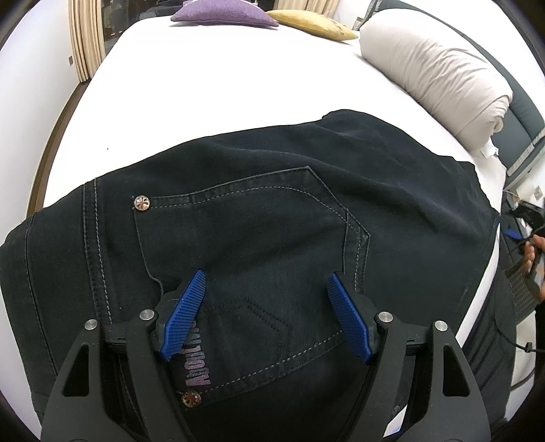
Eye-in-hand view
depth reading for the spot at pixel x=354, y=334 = 0.07 metres
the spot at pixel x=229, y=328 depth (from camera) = 0.11 metres
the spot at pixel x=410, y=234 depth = 0.15 metres
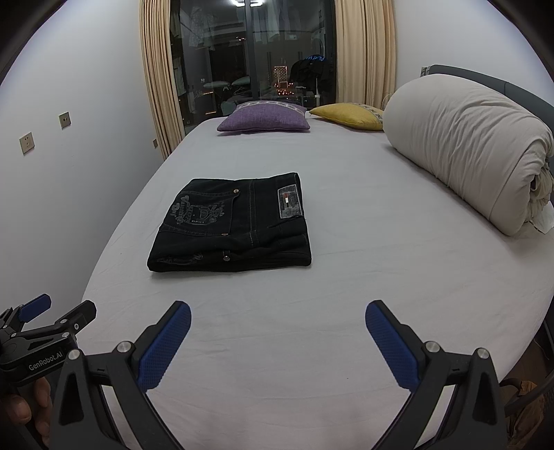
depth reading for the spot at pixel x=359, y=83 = 2.31 metres
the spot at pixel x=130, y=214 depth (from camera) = 0.52 metres
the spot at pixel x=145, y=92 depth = 1.66 metres
